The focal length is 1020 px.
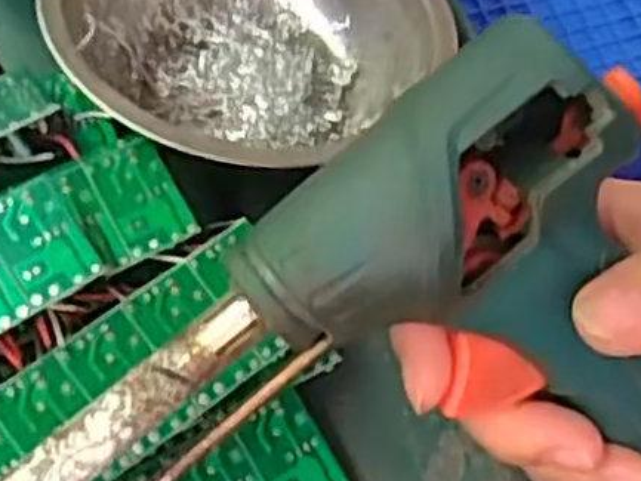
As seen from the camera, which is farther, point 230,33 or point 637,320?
point 230,33

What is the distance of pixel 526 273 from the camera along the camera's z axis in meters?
0.232

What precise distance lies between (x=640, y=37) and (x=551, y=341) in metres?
0.826

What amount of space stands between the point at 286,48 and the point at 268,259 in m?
0.172

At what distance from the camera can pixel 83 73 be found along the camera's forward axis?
30.0 cm

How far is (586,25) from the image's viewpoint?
1003 mm

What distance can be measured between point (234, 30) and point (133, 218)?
11.0 cm

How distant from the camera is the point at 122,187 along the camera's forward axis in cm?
29.8

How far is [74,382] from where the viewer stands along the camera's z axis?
268mm

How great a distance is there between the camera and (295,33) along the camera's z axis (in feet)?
1.239

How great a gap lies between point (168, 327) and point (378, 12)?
0.497 ft

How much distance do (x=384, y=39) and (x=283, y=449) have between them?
0.156 meters

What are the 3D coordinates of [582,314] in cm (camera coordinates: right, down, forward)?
(5.8, 1.6, 22.4)

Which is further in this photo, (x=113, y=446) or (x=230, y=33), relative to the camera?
(x=230, y=33)

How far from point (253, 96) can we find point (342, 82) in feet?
0.111

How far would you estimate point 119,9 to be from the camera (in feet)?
1.165

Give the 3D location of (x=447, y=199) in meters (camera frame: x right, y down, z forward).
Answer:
(0.027, -0.009, 0.212)

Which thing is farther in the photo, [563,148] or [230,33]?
[230,33]

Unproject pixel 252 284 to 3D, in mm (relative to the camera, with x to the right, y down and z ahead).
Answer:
(-14, 9, 220)

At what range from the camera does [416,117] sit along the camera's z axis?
21.9 centimetres

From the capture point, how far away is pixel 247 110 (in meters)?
0.352
